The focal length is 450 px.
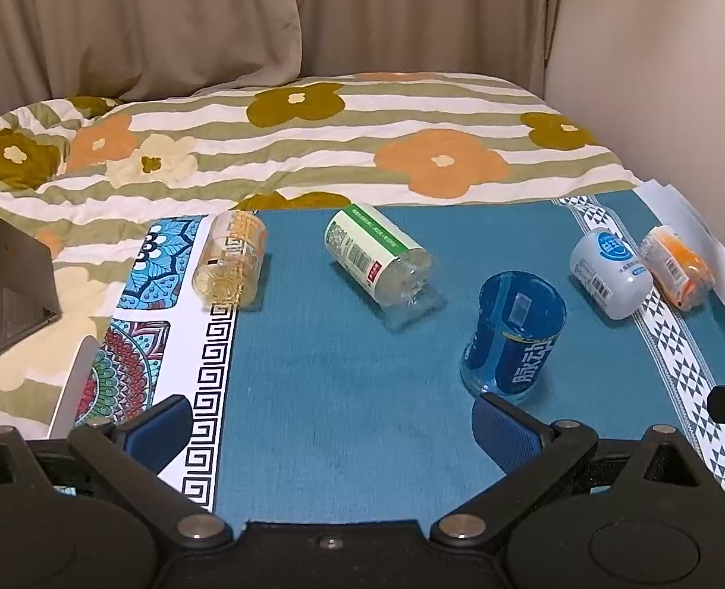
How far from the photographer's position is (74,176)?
94.3cm

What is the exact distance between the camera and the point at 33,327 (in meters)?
0.59

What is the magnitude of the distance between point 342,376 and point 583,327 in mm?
232

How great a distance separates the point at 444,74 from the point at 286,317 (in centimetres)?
124.6

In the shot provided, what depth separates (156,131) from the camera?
1061mm

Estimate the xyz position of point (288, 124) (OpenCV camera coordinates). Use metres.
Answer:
(-0.180, -0.426, 1.044)

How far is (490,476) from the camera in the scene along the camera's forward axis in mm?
292

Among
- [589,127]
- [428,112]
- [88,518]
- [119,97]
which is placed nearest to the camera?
[88,518]

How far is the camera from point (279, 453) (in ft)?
1.00

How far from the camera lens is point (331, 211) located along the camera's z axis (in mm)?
507

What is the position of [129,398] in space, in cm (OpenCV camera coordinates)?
(-19.6, 8.8, 33.0)

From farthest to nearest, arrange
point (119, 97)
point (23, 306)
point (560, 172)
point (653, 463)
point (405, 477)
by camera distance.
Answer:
1. point (119, 97)
2. point (560, 172)
3. point (23, 306)
4. point (405, 477)
5. point (653, 463)

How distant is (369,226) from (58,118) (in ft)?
4.46

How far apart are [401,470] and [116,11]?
1565 millimetres

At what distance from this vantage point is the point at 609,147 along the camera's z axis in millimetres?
1138

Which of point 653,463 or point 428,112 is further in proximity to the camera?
point 428,112

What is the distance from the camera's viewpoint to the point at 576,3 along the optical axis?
1.07 metres

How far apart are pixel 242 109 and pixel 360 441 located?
3.444ft

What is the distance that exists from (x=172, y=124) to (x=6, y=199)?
1.636 ft

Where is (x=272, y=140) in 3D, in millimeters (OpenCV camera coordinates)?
(-213, -371, 1005)

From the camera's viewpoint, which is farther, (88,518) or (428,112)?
(428,112)

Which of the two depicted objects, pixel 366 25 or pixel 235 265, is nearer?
pixel 235 265

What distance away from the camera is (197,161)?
97.3 cm
